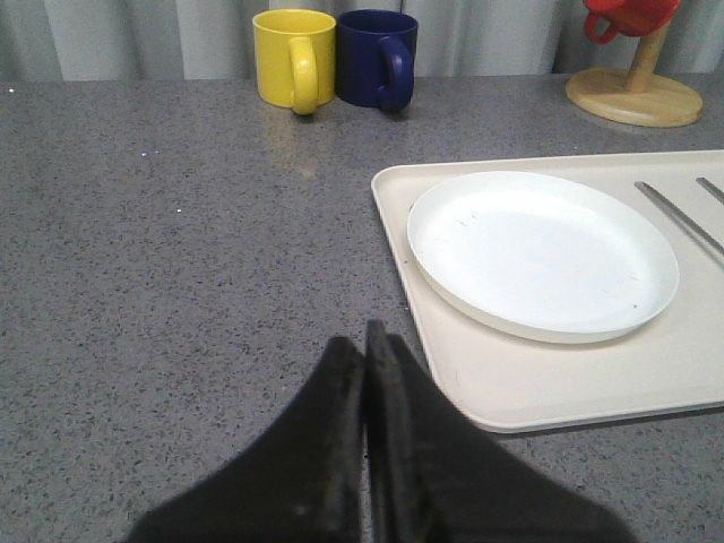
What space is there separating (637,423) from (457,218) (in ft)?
0.65

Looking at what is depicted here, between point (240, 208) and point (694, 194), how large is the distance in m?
0.39

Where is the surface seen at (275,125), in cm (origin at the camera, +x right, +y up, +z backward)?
(-9.0, 12.5, -57.2)

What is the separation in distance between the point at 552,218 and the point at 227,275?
0.26 meters

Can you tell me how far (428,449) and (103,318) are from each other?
1.054ft

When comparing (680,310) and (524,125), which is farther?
(524,125)

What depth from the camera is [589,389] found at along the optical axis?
1.039 feet

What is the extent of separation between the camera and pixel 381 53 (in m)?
0.57

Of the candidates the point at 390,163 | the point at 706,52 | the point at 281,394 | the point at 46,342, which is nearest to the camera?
the point at 281,394

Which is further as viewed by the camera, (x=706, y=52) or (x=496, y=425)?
(x=706, y=52)

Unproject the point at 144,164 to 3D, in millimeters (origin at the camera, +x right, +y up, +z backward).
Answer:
(-195, 73, -498)

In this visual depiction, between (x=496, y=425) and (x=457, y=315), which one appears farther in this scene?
(x=457, y=315)

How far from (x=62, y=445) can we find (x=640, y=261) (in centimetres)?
38.1

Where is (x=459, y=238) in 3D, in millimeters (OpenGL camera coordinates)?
(74, 6, -424)

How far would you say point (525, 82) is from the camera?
692 millimetres

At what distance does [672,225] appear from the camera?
1.472ft

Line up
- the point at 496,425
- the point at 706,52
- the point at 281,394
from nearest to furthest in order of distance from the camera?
the point at 496,425, the point at 281,394, the point at 706,52

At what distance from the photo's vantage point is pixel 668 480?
0.901 ft

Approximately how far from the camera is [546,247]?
16.45 inches

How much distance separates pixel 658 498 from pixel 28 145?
22.00 inches

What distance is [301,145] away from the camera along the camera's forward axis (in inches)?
21.20

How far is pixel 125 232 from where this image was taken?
41.7 centimetres

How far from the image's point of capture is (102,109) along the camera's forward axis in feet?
1.92
